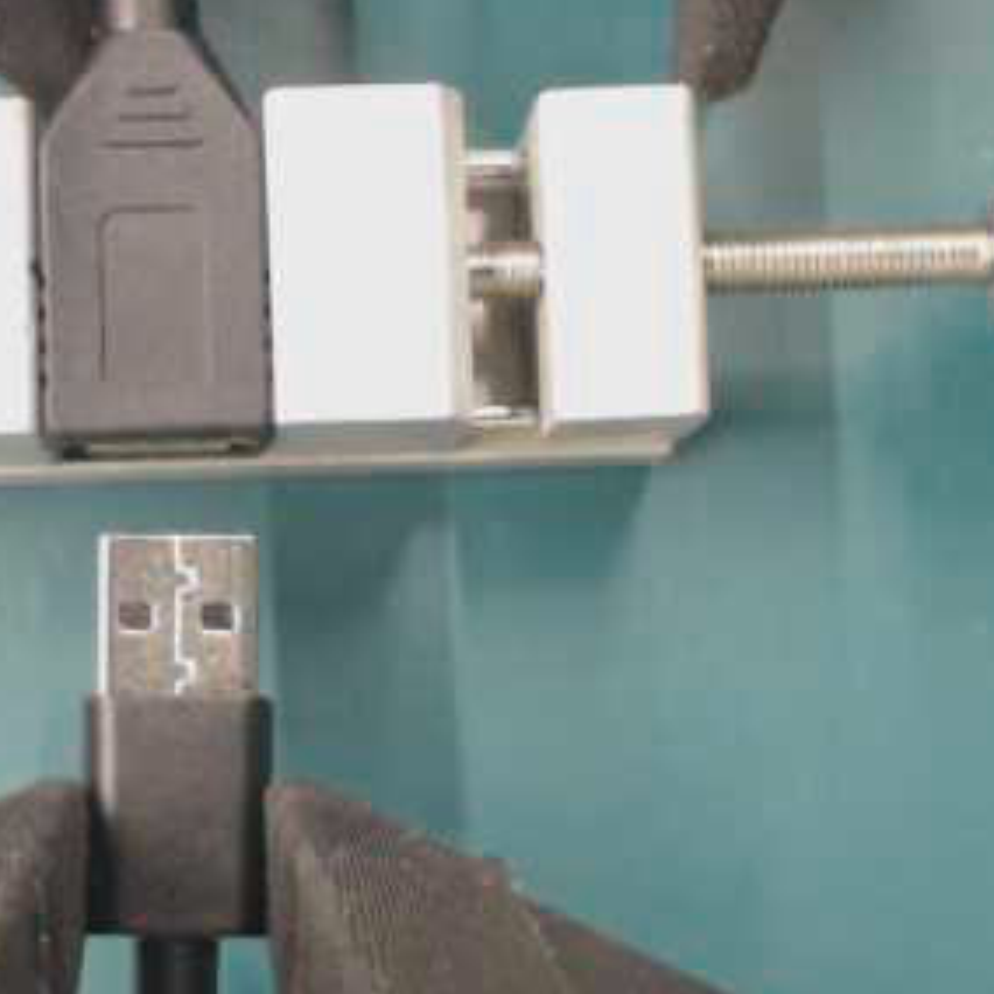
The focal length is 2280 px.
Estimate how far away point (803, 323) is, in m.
0.190
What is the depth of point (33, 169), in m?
0.155
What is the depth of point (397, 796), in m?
0.189
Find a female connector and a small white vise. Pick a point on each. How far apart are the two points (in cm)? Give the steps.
Female connector: pixel (141, 264), depth ≈ 15.3 cm
Small white vise: pixel (362, 264), depth ≈ 15.6 cm
Gap across the image ≈ 1.5 cm
Depth gap = 15.6 - 15.3 = 0.3 cm
Total distance = √(gap across the image² + depth gap²) = √(1.5² + 0.3²) = 1.5 cm
